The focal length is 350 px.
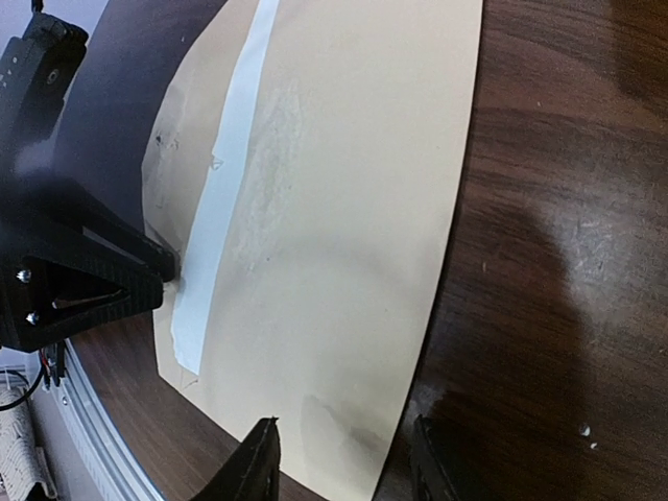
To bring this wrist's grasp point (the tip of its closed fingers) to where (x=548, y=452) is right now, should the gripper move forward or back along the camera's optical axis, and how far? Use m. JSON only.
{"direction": "back", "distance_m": 0.018}

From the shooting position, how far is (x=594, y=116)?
7.4 cm

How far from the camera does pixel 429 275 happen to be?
97 millimetres

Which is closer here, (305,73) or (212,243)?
(305,73)

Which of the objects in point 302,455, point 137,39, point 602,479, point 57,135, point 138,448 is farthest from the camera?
point 57,135

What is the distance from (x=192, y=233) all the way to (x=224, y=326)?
0.048m

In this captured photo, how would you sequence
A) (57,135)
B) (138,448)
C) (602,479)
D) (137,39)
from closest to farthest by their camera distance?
(602,479) → (138,448) → (137,39) → (57,135)

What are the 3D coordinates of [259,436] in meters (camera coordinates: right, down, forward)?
(-0.020, 0.048, 0.079)

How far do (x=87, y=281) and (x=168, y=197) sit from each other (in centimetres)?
6.3

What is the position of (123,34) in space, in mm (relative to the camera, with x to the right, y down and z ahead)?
(-221, -219, 270)

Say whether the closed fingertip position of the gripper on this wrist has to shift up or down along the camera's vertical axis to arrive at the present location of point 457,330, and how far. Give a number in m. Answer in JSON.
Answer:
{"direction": "up", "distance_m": 0.032}

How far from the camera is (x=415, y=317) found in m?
0.098

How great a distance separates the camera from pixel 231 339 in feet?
0.454

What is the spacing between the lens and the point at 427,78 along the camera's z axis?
0.330ft

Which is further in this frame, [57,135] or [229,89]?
[57,135]

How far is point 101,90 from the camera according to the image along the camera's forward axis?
278 millimetres

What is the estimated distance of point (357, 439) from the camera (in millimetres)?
105

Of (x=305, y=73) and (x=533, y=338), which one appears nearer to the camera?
(x=533, y=338)

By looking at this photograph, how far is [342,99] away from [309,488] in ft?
0.477

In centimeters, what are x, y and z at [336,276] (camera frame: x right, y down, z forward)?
(-0.1, 0.9, 11.3)

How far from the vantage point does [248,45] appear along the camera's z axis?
5.81 inches

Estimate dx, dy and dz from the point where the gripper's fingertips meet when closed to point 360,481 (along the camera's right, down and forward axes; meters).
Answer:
(0.006, 0.026, 0.011)

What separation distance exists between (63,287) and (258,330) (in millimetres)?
117

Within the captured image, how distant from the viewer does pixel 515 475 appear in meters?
0.078

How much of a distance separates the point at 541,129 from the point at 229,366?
0.142 m

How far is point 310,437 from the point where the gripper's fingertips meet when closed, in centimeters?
2.9

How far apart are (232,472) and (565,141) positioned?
11.5cm
